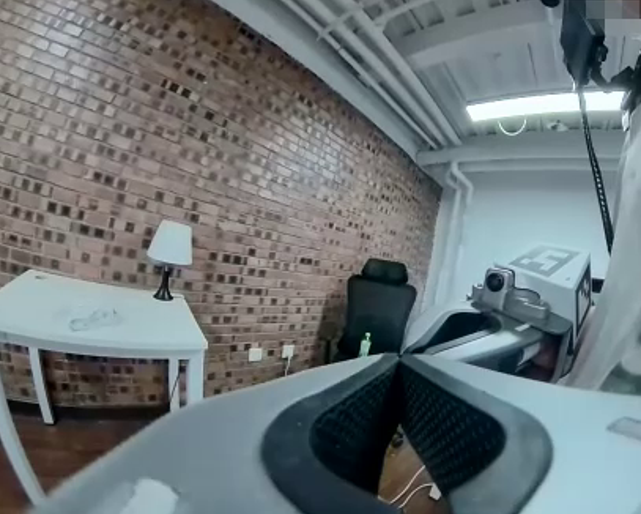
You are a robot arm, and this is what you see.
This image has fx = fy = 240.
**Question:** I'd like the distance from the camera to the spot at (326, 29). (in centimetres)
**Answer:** 114.2

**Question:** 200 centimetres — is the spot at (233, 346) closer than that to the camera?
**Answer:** yes

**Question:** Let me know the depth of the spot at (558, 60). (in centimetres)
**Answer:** 87.7

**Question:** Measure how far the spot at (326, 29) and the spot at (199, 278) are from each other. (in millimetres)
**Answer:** 1630

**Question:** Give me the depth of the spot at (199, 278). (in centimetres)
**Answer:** 129.9

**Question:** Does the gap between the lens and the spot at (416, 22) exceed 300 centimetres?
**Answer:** no

